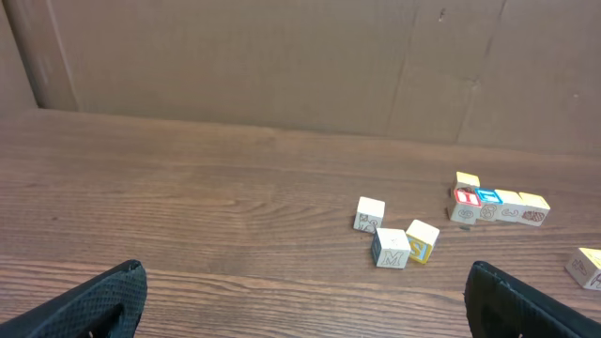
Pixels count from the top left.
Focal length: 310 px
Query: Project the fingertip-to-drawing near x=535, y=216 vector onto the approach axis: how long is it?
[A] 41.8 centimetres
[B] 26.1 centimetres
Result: B
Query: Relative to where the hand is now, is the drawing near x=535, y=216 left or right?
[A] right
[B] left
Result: A
